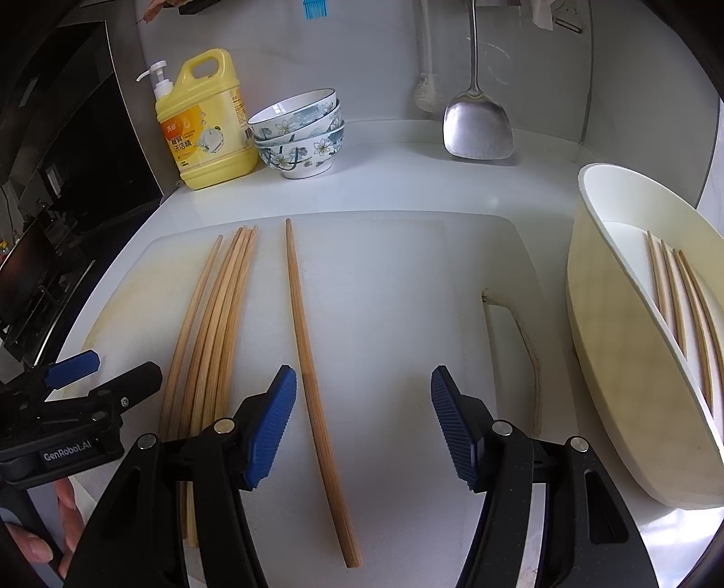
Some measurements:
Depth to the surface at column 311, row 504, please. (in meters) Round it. ~0.10 m
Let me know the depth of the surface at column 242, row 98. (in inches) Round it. ~12 in
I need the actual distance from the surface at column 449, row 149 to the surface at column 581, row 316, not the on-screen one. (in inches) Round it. ~11 in
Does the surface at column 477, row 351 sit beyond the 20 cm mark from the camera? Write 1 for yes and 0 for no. 0
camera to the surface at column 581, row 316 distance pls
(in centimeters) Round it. ~12 cm
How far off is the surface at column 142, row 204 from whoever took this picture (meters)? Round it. ~0.39 m
